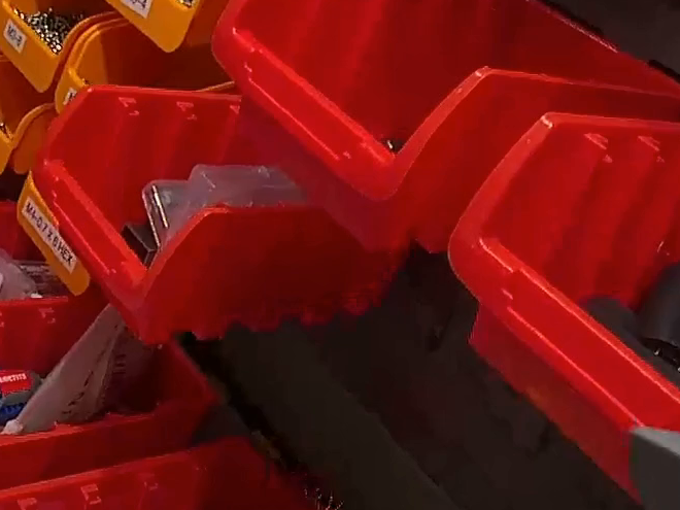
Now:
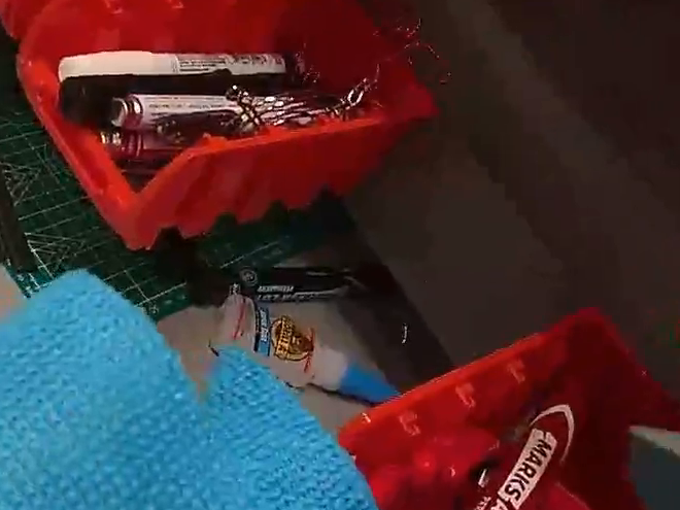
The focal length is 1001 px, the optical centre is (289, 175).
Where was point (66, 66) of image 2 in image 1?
out of view
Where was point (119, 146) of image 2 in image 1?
out of view
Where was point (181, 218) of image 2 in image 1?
out of view
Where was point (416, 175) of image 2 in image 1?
out of view
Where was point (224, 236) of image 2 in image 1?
out of view
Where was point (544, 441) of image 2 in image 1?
out of view
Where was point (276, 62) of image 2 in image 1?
out of view
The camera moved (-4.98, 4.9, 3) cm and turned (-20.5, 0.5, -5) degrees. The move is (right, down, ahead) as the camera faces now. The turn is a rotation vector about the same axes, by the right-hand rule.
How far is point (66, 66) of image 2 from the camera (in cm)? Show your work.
Match in image 1: out of view, so can't triangulate
Depth by eye ~ 42.5 cm
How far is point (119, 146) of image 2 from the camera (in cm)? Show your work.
Match in image 1: out of view, so can't triangulate
Depth by eye ~ 42.3 cm
